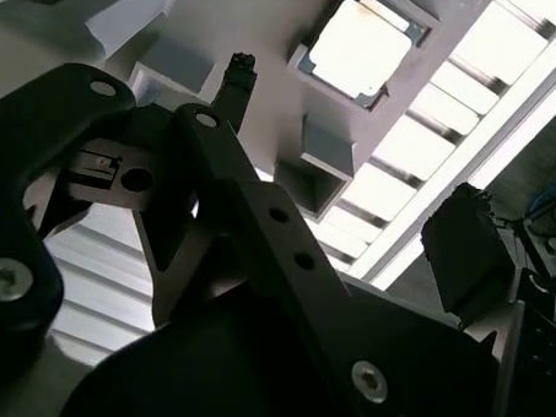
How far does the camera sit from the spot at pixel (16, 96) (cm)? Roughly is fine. approximately 9 cm
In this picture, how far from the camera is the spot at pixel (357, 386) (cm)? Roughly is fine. approximately 6 cm
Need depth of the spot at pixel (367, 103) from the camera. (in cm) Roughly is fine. approximately 27 cm
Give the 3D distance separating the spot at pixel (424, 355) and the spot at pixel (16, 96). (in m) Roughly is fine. approximately 0.08 m
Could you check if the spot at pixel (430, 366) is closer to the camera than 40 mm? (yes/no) no
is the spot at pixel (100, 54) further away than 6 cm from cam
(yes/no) yes
